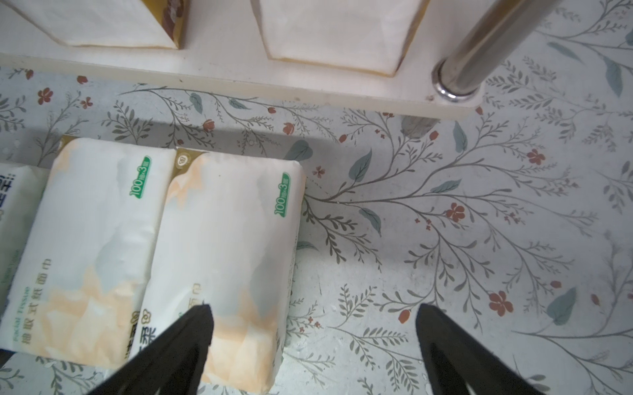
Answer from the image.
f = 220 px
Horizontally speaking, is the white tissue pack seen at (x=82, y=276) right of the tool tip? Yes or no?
No

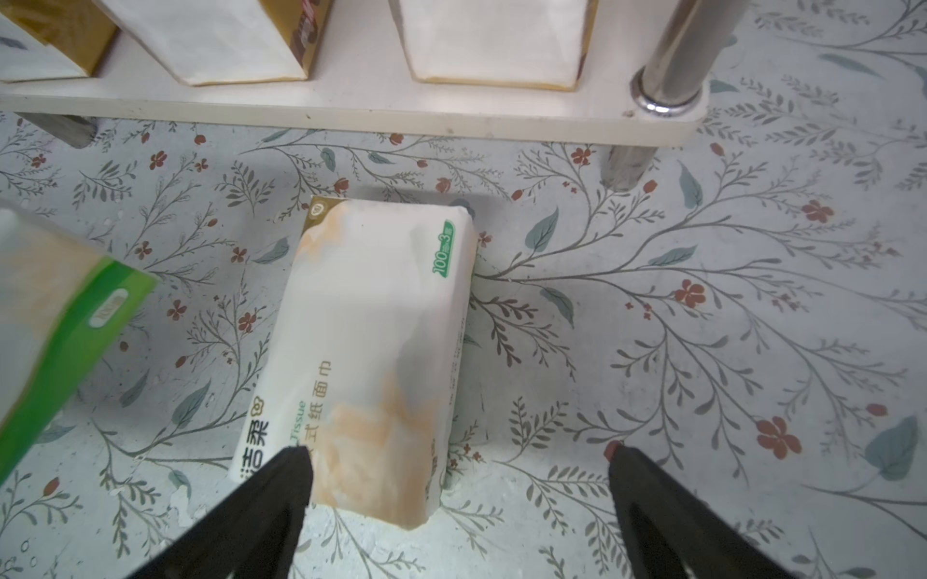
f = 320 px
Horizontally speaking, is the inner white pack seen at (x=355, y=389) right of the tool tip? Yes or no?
No

